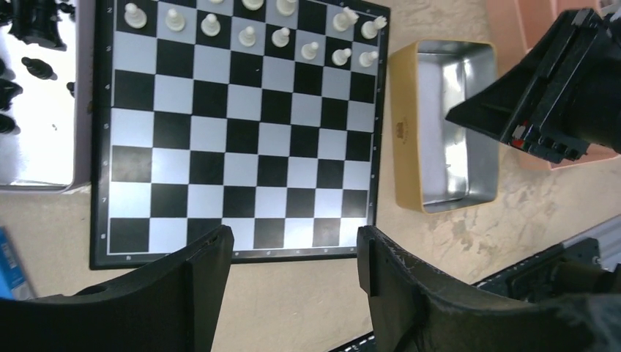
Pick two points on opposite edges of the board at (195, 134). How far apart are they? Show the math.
Actual size ≈ 27.7 cm
Edges: (94, 134), (381, 134)
Apparent size = 381 − 94 = 287 px
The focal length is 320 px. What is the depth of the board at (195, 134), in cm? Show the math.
Depth = focal length × actual size / apparent size = 320 × 27.7 / 287 = 30.9 cm
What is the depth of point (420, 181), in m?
0.339
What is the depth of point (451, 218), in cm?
42.1
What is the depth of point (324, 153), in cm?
33.5
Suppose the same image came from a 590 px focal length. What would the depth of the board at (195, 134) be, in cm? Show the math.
Depth = focal length × actual size / apparent size = 590 × 27.7 / 287 = 56.9 cm
